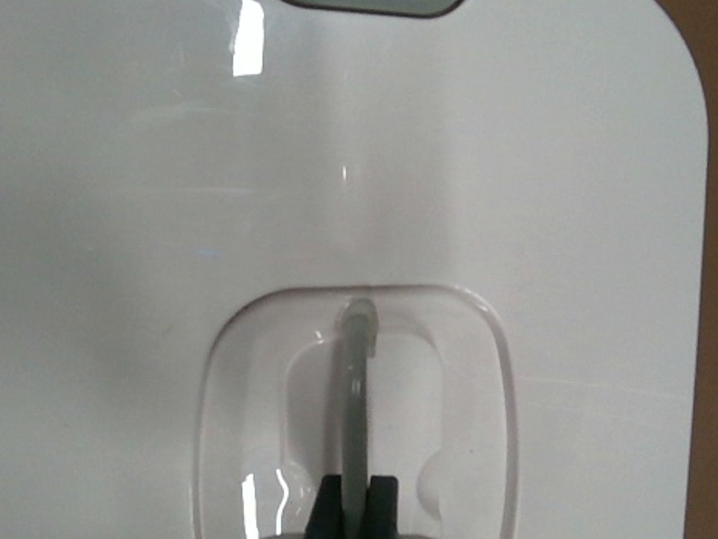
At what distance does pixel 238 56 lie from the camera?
0.163 m

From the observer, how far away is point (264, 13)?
16.2 centimetres

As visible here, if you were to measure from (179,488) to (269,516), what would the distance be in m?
0.026

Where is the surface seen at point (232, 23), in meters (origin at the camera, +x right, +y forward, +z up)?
(-0.033, 0.161, 0.064)

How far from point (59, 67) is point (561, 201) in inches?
5.51

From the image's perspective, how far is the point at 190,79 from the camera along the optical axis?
0.527ft

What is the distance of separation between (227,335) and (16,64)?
0.279 feet

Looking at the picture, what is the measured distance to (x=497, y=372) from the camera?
178mm

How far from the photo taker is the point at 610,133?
0.177 metres

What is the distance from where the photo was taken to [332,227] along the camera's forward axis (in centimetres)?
16.8

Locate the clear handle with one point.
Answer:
[357, 391]

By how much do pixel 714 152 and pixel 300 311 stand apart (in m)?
0.360

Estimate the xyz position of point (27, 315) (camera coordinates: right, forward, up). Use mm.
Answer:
(-88, 164, -13)

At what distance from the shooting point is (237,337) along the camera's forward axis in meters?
0.168

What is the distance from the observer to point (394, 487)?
0.151 metres
